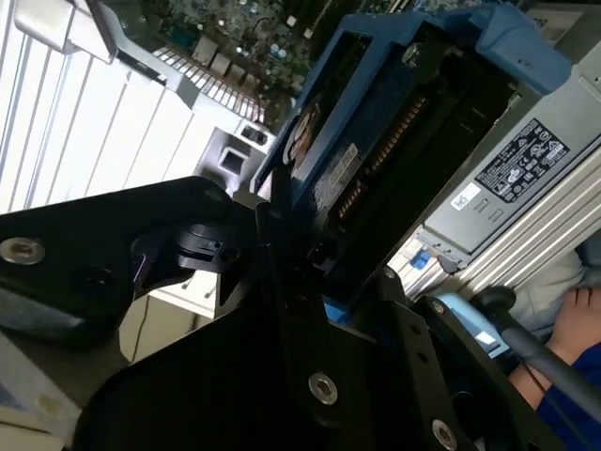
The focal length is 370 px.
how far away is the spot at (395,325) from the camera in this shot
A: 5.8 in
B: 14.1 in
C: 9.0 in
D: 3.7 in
D
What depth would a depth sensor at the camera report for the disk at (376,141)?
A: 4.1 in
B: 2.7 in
A
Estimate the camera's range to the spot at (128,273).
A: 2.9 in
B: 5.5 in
A
